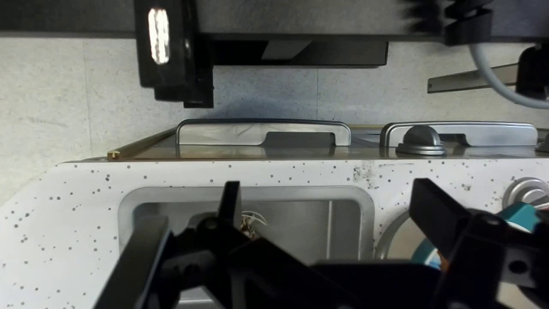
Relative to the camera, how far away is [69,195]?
0.295 m

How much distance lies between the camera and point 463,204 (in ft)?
1.114

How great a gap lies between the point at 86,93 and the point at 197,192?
0.687m

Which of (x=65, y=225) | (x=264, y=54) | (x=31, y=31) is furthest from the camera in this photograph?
(x=264, y=54)

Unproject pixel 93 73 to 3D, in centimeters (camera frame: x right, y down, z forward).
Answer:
(-46.5, -20.9, 81.3)

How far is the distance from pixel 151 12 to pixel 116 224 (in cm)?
21.6

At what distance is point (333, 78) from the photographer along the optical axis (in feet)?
2.916

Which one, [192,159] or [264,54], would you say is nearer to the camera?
[192,159]

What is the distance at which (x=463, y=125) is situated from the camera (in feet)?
1.530

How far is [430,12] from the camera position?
7.39 inches

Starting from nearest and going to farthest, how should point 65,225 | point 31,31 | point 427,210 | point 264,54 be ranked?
point 427,210
point 31,31
point 65,225
point 264,54

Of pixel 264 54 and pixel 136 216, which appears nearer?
pixel 136 216

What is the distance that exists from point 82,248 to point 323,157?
251 mm

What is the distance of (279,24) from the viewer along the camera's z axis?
0.181m

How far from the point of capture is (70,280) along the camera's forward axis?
307mm

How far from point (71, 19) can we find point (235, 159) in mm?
172

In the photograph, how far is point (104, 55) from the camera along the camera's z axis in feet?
2.656

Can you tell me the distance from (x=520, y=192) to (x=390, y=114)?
604 millimetres

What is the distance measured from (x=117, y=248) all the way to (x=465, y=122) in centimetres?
48.6

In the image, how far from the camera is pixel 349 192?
12.57 inches

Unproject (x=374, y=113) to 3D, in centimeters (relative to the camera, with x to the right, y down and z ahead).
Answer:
(29.3, -11.9, 91.7)

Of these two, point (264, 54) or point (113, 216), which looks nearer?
point (113, 216)

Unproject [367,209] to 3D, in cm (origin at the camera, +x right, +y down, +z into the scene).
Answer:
(9.6, 5.6, 32.4)
